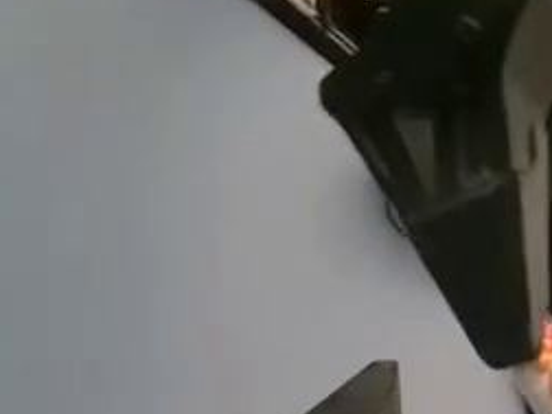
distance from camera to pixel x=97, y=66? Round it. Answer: 42 centimeters.
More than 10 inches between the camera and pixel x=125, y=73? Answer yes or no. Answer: Yes.
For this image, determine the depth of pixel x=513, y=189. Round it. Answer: 14 centimeters.
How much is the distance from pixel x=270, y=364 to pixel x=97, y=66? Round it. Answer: 19 centimeters.
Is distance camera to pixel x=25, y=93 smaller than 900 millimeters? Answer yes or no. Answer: Yes.
